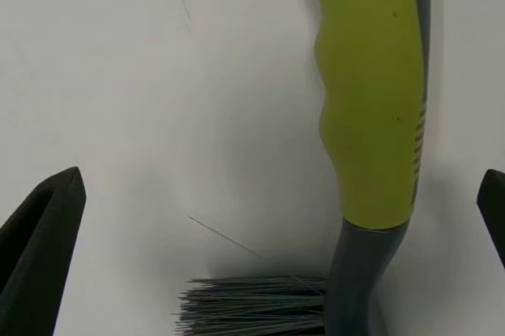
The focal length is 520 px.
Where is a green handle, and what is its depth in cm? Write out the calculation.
Position in the image: (369, 53)
Edge pixels: (321, 73), (424, 65)
Size in the image = √((424 - 321)² + (73 - 65)²) = 103 px
Physical size ≈ 2.5 cm
Distance from the camera = focal length · physical size / size in the image = 520 · 2.5 / 103 = 12.6 cm
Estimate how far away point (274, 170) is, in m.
0.185
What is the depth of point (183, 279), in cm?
23.1
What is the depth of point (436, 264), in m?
0.186
